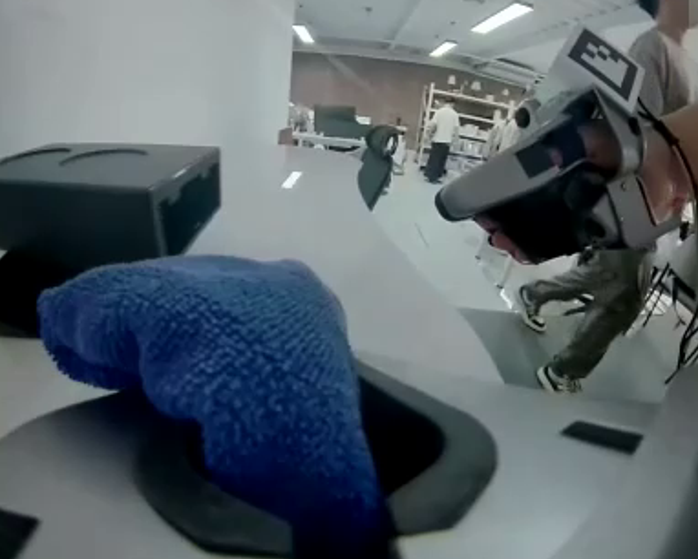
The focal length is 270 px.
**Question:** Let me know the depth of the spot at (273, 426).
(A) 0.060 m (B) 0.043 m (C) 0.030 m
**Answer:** A

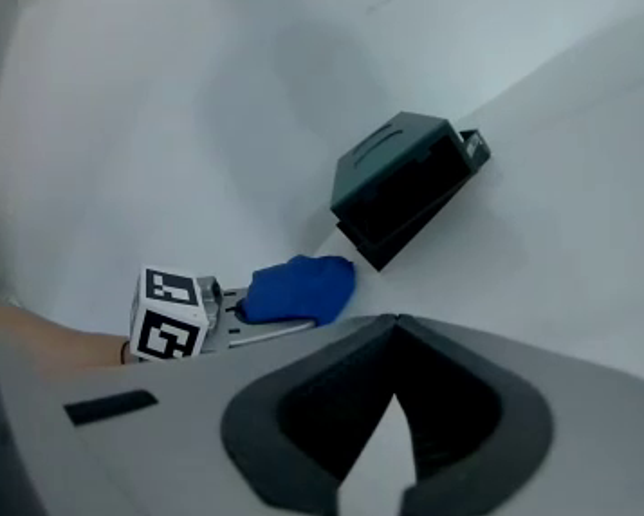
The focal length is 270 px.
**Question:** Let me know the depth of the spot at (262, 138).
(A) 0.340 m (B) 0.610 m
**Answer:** B

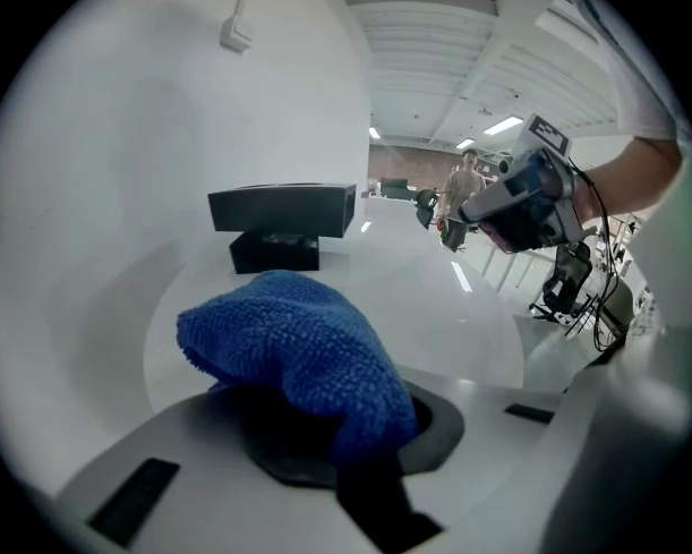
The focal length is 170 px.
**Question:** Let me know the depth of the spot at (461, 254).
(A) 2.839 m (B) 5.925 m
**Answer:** A

